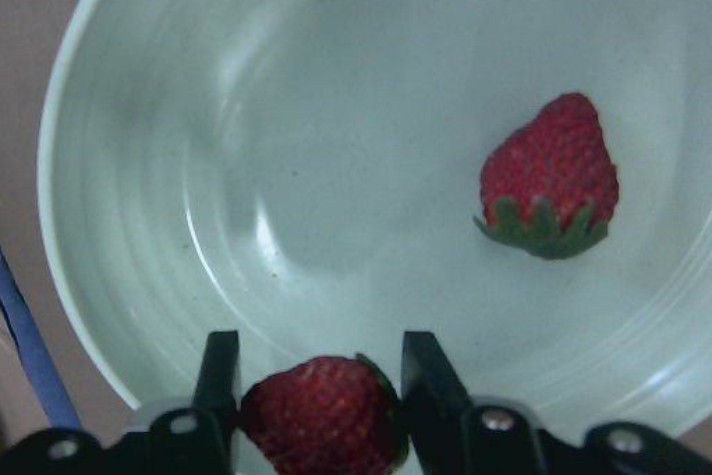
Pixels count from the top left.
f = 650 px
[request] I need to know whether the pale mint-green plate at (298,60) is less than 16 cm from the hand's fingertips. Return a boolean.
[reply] true
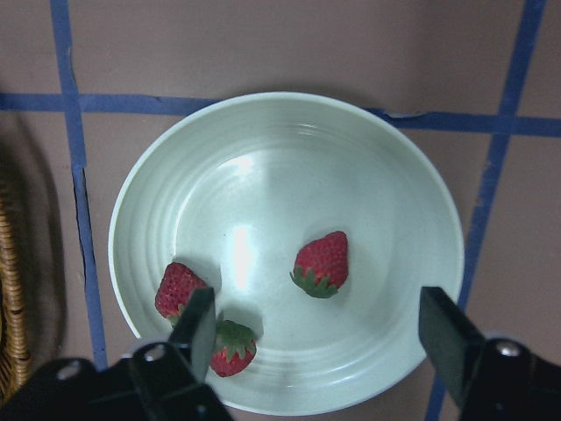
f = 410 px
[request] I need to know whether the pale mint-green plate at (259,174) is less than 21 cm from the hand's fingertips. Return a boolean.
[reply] true
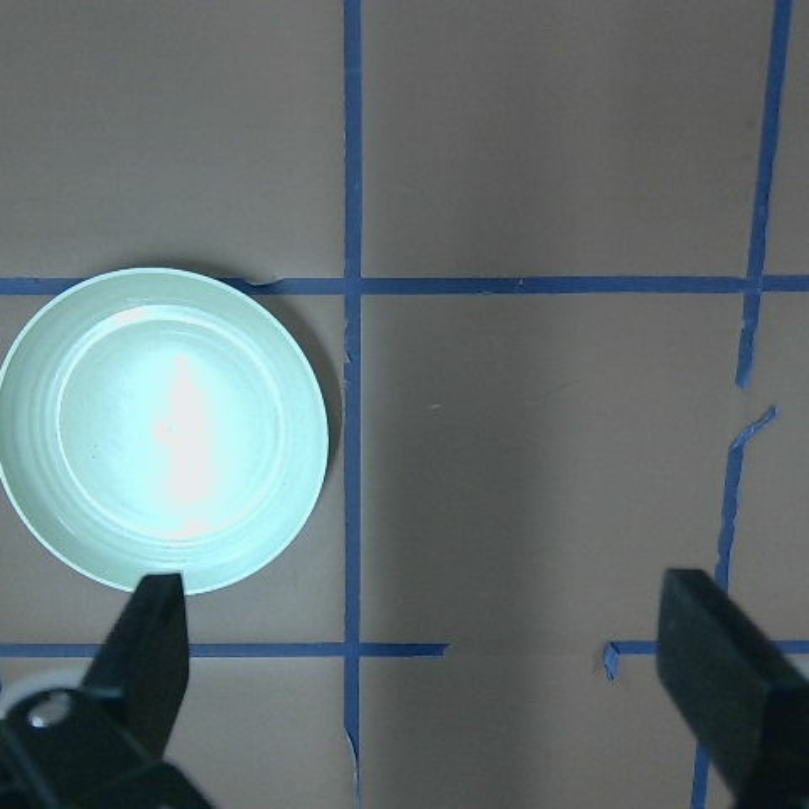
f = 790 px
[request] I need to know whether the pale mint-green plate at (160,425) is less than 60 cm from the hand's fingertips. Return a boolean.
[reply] true
